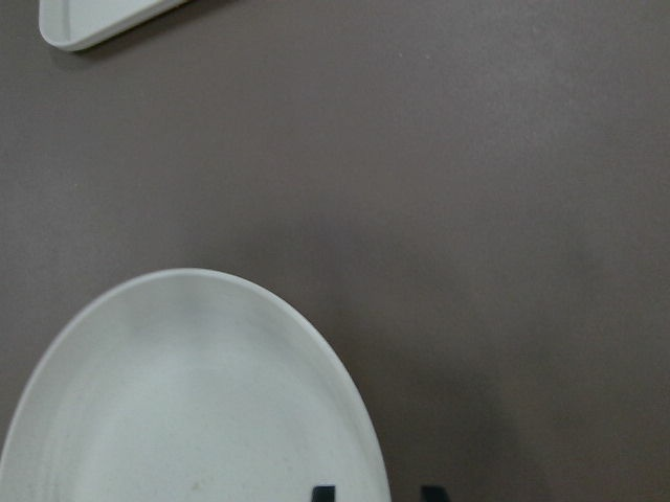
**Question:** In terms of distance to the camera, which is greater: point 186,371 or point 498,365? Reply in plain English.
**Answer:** That's point 186,371.

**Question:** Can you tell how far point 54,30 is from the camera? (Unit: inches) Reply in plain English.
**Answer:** Close to 13.6 inches.

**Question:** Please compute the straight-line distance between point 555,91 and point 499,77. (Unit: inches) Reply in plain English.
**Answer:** Just about 1.1 inches.

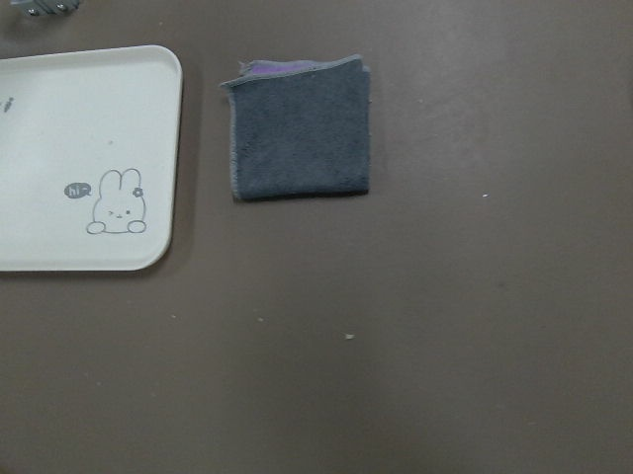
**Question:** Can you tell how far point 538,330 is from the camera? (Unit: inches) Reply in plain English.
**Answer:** Close to 14.0 inches.

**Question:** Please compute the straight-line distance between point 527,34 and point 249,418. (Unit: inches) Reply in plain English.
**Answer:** Just about 16.1 inches.

